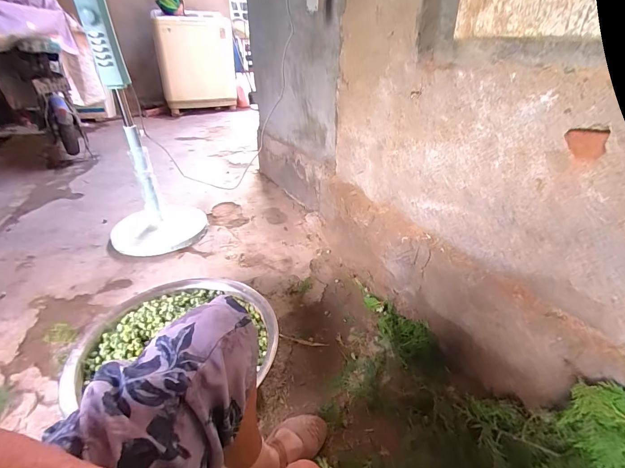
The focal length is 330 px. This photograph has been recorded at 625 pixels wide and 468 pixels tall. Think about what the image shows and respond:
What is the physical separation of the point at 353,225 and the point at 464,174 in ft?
1.47

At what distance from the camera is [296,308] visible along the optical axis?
3.421 feet

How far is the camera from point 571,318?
0.66 m

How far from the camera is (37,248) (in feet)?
4.28

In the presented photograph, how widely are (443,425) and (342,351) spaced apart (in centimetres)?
29.3

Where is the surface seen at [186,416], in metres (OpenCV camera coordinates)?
(-0.134, 0.193, 0.351)

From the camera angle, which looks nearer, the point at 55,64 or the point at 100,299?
the point at 100,299

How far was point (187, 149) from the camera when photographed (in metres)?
2.24

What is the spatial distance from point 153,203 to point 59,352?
0.65m

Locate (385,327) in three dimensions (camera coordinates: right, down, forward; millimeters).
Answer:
(201, 256, 917)

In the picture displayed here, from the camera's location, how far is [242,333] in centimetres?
40.2

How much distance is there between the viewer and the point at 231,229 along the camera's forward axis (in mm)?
1411

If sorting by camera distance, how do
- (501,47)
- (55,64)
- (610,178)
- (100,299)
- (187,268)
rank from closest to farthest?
(610,178) → (501,47) → (100,299) → (187,268) → (55,64)

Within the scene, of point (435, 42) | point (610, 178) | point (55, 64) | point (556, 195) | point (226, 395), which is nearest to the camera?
point (226, 395)

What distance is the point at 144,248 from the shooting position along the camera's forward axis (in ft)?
4.18

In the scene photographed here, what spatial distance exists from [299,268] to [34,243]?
108.7 centimetres

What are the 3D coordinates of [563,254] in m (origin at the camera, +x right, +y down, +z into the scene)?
(0.484, 0.040, 0.649)

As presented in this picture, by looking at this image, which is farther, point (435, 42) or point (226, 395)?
point (435, 42)

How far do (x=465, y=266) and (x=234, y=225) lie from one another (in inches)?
38.87

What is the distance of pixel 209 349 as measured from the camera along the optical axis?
14.68 inches

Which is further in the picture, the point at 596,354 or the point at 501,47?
the point at 501,47

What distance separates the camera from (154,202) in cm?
134.7

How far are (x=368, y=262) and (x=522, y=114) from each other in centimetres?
62.1
